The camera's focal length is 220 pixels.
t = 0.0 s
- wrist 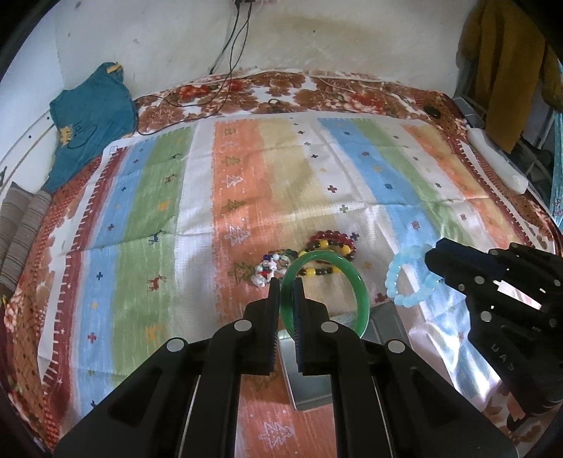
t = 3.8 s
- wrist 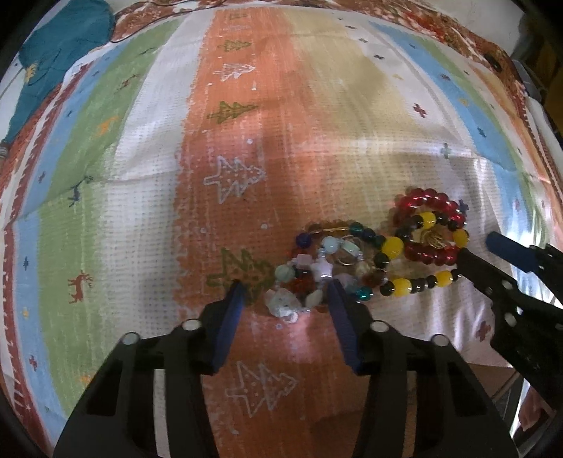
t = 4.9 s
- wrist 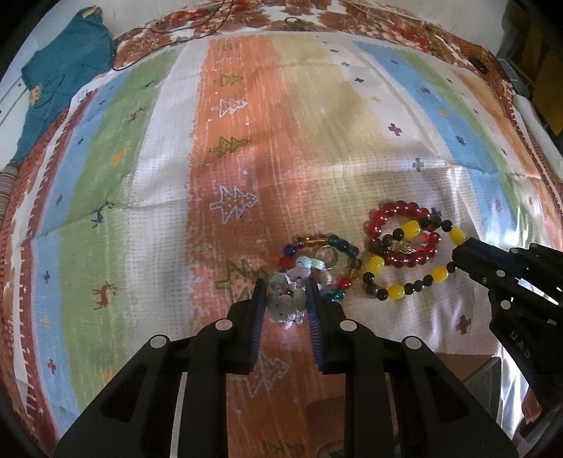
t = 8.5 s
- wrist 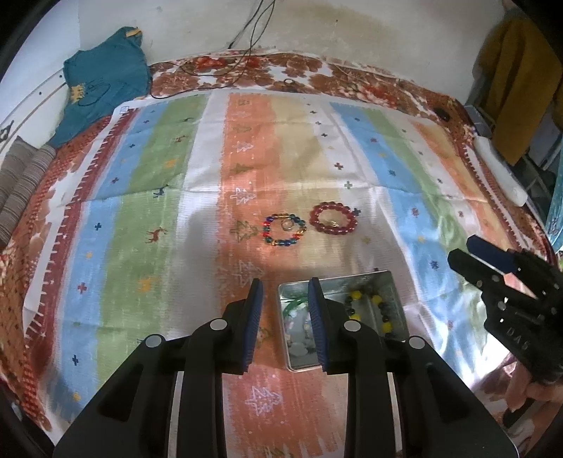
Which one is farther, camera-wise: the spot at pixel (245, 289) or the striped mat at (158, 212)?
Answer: the striped mat at (158, 212)
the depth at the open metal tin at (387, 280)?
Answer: 237 millimetres
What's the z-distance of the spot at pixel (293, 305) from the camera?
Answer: 259 millimetres
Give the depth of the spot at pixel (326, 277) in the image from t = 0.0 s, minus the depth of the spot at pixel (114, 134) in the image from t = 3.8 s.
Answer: 169 millimetres
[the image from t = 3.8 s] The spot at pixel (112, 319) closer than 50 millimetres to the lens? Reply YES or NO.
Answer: NO
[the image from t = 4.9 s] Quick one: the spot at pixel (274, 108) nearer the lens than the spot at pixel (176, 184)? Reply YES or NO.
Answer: NO
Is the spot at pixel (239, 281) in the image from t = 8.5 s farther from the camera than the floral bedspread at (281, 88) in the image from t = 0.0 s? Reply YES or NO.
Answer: NO
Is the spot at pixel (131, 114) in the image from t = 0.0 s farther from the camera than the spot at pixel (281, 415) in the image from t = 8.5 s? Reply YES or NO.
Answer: YES
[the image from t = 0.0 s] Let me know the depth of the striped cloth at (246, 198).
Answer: 394 millimetres
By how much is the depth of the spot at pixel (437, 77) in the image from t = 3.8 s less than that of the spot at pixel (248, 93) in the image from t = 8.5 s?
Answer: 339 millimetres
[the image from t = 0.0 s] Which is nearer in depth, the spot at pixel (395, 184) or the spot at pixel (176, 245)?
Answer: the spot at pixel (176, 245)
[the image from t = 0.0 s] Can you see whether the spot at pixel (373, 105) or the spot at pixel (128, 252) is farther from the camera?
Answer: the spot at pixel (373, 105)
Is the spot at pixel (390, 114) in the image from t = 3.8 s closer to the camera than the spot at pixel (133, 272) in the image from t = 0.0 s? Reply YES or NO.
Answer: YES
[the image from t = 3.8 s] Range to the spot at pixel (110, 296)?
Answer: 107 millimetres
